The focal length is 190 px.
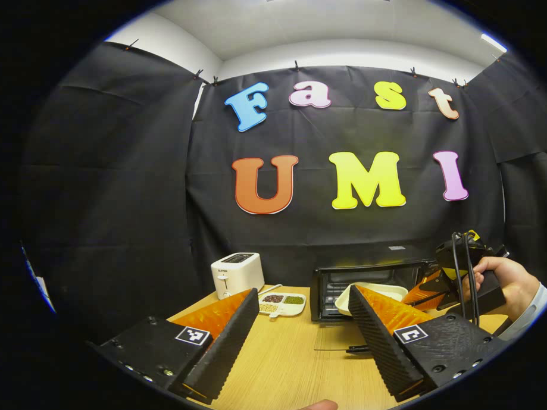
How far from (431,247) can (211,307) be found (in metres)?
0.891

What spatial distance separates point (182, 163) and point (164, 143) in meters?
0.148

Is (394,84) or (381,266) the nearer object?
(381,266)

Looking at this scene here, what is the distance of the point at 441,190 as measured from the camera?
2.018 ft

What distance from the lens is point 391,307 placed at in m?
0.088

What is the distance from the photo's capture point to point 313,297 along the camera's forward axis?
1.290ft

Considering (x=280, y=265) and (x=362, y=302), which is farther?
(x=280, y=265)

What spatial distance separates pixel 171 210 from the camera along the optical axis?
75.6 centimetres

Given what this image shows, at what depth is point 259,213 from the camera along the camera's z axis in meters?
0.826

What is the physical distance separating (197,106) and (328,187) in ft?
3.008

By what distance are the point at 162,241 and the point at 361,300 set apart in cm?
80.7

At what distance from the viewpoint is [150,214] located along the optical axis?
0.666 meters

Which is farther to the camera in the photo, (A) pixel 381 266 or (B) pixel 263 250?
(B) pixel 263 250

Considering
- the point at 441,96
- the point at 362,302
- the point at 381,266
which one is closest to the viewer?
the point at 362,302

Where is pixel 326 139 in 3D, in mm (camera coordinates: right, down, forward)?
(237, -349, 814)

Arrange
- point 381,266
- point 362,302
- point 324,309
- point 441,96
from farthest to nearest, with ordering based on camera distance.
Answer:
point 441,96, point 324,309, point 381,266, point 362,302

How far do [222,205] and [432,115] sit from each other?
1.203 metres

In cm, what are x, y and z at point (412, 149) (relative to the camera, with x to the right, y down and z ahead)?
(65.2, -31.6, 69.5)

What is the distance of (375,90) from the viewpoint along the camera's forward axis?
2.498 ft

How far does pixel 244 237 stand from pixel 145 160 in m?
0.586

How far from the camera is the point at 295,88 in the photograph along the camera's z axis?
872 millimetres

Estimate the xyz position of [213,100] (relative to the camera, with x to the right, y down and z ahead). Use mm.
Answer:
(-386, -699, 936)

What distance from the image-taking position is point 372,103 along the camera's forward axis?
0.768 m
